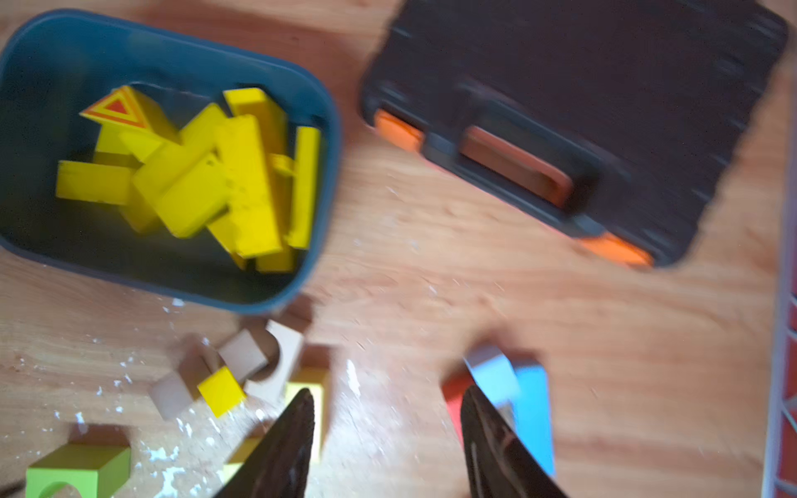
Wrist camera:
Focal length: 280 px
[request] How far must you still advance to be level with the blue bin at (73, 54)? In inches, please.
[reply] Moving straight along its axis, the tool tip reaches the level of the blue bin at (73, 54) after 7.7 inches.
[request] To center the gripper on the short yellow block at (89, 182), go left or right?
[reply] Horizontally, the short yellow block at (89, 182) is offset from the gripper to the left.
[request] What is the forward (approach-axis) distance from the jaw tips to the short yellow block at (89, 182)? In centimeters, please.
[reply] Projected onto the approach axis, the distance from the fingertips to the short yellow block at (89, 182) comes to 16.3 centimeters.
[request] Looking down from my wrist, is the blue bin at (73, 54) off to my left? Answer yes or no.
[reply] yes
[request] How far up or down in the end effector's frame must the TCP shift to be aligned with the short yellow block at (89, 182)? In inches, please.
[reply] The up/down move of the end effector in its own frame that lines it up with the short yellow block at (89, 182) is 1.1 inches up.
